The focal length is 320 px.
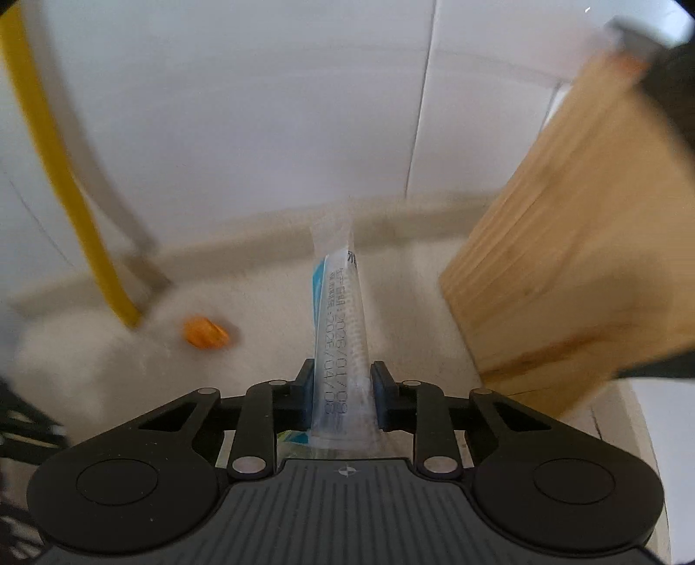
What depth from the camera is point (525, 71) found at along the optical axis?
181mm

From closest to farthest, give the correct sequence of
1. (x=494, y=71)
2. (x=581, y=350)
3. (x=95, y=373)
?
(x=581, y=350) → (x=494, y=71) → (x=95, y=373)

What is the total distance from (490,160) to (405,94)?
0.361ft

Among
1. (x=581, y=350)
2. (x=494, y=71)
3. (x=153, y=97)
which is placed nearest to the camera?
(x=581, y=350)

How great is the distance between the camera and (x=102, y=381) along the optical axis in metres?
0.213

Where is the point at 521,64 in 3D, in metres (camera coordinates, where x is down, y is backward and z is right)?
(-0.175, -0.176, 0.133)

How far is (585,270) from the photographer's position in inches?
4.09

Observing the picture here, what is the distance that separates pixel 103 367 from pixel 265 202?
0.666 ft

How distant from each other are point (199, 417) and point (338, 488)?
0.136 feet

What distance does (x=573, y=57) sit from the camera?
0.165 metres

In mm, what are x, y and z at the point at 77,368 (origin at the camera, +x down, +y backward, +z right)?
(69, -216, -247)

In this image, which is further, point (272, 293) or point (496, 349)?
point (272, 293)

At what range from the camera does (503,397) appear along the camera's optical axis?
0.276 feet

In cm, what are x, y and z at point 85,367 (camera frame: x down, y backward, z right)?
(6.7, -21.8, -23.6)

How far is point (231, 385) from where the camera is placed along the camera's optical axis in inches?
8.66

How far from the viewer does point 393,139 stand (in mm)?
225

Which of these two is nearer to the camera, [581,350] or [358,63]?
[581,350]

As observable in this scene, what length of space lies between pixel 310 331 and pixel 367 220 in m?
0.105

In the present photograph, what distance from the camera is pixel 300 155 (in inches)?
8.69

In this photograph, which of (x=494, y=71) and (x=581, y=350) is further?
(x=494, y=71)

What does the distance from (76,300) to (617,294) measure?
0.409 metres

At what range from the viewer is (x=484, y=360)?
0.645 ft
